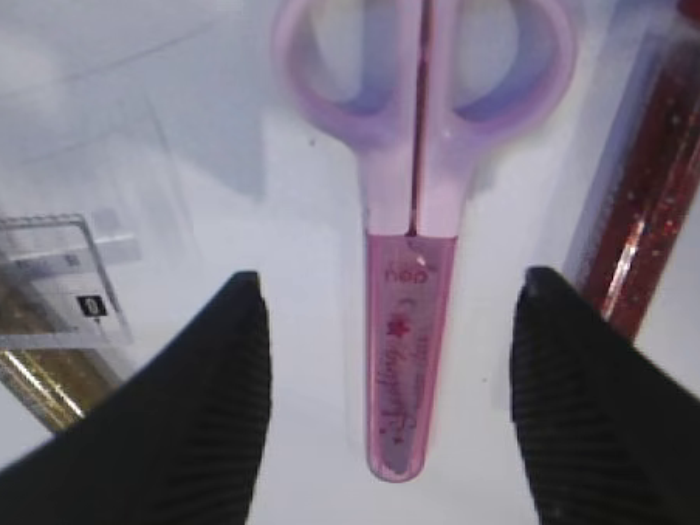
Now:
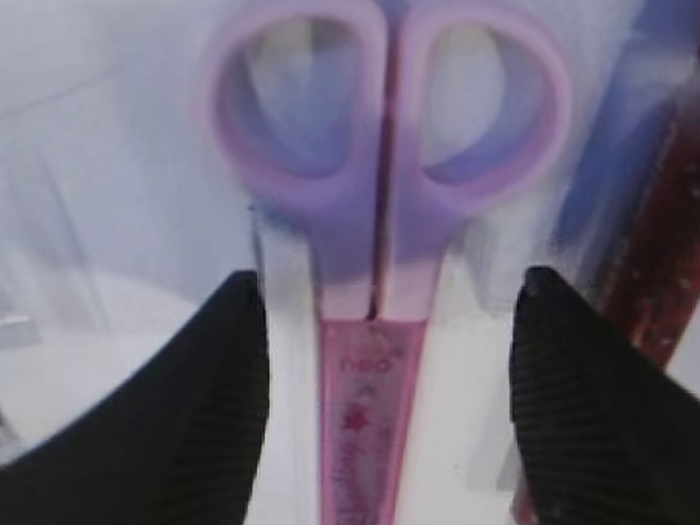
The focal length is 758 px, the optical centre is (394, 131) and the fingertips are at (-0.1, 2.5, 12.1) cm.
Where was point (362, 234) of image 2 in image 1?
[402, 163]
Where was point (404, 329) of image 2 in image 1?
[438, 245]
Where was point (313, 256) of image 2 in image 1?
[362, 181]
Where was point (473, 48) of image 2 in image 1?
[492, 5]
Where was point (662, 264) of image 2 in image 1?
[651, 185]
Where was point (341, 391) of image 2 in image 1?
[385, 299]
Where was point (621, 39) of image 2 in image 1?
out of view
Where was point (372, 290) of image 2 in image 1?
[411, 210]
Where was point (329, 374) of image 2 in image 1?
[374, 284]
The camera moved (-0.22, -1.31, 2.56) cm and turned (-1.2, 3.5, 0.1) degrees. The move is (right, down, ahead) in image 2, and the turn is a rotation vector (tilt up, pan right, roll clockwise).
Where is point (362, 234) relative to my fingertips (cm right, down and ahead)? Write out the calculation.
In image 1: (402, 163)
Lens distortion: small
With the camera's turn undone = (402, 163) rotated by (1.2, -3.5, -0.1) degrees = (356, 147)
Shift in y = 147 - 234 = -87 px
Pixels from centre = 147 - 131 = 16 px
Depth = (focal length * move down - pixels from centre * move ahead) / shift = (758 * (-1.31) - 16 * 2.56) / (-87) = (-992.98 - 40.96) / (-87) = -1033.94 / (-87) = 11.9 cm
Right of the camera = (x - centre x) * depth / focal length = (362 - 394) * 11.9 / 758 = -0.5 cm
Down from the camera = (y - centre y) * depth / focal length = (234 - 131) * 11.9 / 758 = 1.6 cm
Offset = (right, down, depth) - fingertips = (-0.5, 1.6, 11.9) - (-0.1, 2.5, 12.1) = (-0.4, -0.9, -0.2) cm
If I closed now, would that point be between the fingertips? yes
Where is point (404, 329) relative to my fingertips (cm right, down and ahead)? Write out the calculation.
In image 1: (438, 245)
Lens distortion: small
With the camera's turn undone = (438, 245) rotated by (1.2, -3.5, -0.1) degrees = (392, 229)
Shift in y = 229 - 329 = -100 px
Pixels from centre = 229 - 131 = 98 px
Depth = (focal length * move down - pixels from centre * move ahead) / shift = (758 * (-1.31) - 98 * 2.56) / (-100) = (-992.98 - 250.88) / (-100) = -1243.86 / (-100) = 12.4 cm
Right of the camera = (x - centre x) * depth / focal length = (404 - 394) * 12.4 / 758 = 0.2 cm
Down from the camera = (y - centre y) * depth / focal length = (329 - 131) * 12.4 / 758 = 3.2 cm
Offset = (right, down, depth) - fingertips = (0.2, 3.2, 12.4) - (-0.1, 2.5, 12.1) = (0.3, 0.7, 0.3) cm
If I closed now, would that point be between the fingertips? yes
